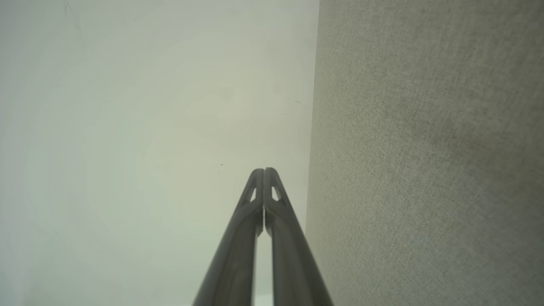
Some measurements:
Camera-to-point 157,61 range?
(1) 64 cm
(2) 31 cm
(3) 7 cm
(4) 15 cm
2
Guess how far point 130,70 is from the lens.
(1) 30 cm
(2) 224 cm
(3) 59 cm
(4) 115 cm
1
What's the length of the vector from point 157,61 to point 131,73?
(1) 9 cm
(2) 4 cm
2
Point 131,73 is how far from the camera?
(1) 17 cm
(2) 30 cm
2
